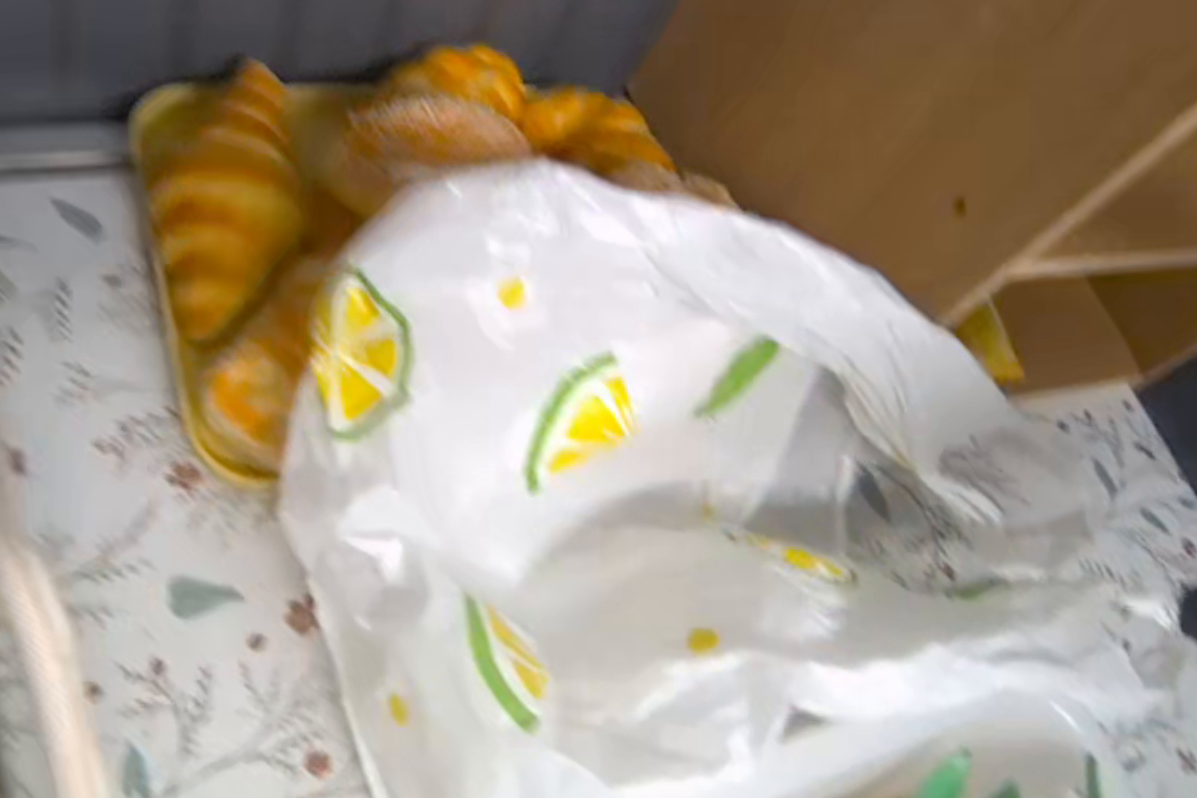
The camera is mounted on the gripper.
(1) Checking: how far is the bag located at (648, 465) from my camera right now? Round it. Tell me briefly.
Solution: Close to 19 inches.
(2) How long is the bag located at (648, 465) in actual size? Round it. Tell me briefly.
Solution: I'd put the bag located at (648, 465) at 13 inches.
